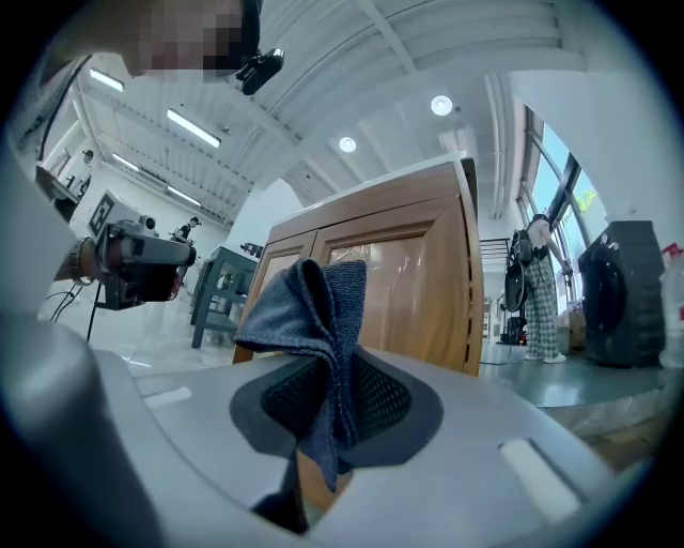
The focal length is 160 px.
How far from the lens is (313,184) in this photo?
7369mm

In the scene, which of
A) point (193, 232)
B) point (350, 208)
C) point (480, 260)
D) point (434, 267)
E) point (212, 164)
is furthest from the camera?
point (193, 232)

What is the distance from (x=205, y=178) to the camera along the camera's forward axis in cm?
327.9

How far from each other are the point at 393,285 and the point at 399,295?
0.017 meters

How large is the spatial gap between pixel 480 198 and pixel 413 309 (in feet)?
24.257

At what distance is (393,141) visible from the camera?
14.923 ft

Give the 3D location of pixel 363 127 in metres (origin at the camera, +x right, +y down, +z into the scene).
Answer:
(0.685, -4.609, 4.264)

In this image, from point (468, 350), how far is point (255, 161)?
3.945m

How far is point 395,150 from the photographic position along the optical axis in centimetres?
486.4

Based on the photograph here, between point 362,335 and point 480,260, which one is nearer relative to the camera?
point 480,260

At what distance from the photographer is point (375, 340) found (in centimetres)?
19.8

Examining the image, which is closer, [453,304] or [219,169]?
[453,304]

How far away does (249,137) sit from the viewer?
2.165m

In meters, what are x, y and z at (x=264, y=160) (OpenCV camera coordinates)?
(-1.564, -2.180, 2.684)

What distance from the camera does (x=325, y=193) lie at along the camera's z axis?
7.874 metres

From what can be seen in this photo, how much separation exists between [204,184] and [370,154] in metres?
5.698

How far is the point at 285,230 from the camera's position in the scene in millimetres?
471
